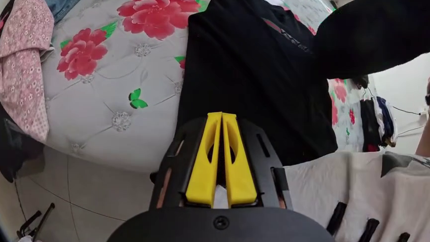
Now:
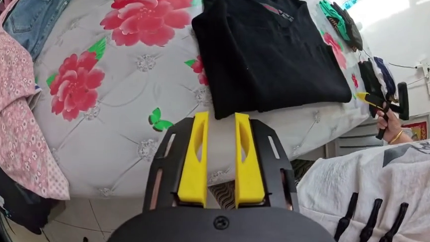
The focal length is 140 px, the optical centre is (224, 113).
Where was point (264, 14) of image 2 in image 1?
[264, 31]
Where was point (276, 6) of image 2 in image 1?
[281, 26]
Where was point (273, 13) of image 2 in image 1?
[273, 30]
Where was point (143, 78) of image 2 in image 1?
[136, 62]
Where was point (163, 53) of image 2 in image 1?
[159, 45]
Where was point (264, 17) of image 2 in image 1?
[263, 33]
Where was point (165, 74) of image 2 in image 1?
[155, 62]
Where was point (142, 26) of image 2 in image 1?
[149, 20]
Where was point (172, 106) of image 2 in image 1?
[151, 90]
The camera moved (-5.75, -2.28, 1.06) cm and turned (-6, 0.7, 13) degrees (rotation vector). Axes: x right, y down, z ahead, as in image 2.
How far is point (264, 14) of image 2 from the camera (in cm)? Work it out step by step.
In image 1: (264, 31)
Lens distortion: too large to triangulate
Depth by eye ≈ 31.0 cm
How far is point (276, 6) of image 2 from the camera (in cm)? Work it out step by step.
In image 1: (281, 26)
Lens distortion: too large to triangulate
Depth by eye ≈ 36.1 cm
